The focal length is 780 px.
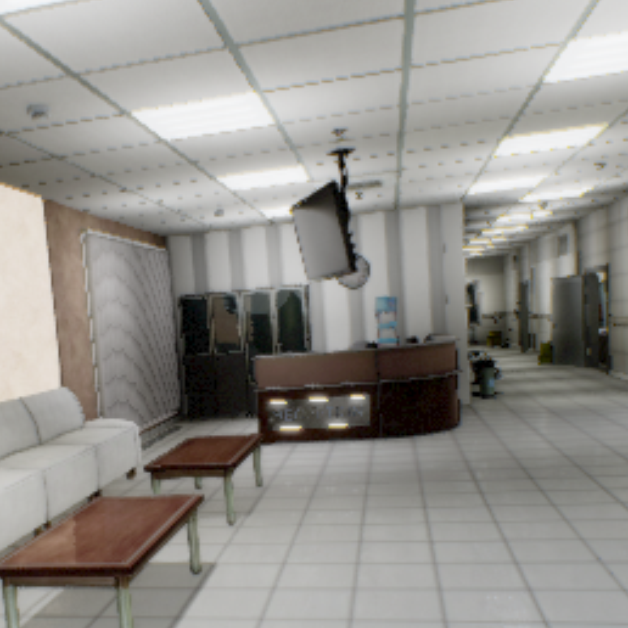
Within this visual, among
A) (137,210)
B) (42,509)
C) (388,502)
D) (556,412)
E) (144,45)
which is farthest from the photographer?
(556,412)

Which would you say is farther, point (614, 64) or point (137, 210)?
point (137, 210)

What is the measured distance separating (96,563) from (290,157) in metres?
5.34

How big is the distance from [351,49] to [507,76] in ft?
5.23

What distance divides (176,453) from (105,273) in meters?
4.14

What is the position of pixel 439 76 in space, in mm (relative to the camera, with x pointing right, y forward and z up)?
(819, 6003, 1629)

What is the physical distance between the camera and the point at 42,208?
349 inches

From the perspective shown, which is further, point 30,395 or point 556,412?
point 556,412

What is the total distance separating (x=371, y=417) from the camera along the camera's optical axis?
406 inches

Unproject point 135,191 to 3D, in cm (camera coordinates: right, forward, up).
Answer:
(-212, 904, 139)

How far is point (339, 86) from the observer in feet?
19.4

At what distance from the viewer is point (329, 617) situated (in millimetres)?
4279

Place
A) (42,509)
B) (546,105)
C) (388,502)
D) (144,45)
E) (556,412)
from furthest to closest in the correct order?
(556,412)
(546,105)
(388,502)
(42,509)
(144,45)

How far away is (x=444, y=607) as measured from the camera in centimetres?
439

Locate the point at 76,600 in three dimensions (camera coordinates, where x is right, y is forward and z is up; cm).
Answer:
(-153, 465, -184)

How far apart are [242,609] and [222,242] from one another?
10.0 meters

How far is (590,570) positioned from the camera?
4.94m

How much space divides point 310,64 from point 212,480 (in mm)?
4610

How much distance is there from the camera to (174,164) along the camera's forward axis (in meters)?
7.84

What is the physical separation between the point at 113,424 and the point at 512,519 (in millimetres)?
4629

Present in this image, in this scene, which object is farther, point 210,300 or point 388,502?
point 210,300

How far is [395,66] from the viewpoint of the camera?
5.63 meters

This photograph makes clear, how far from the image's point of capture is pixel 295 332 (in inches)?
522
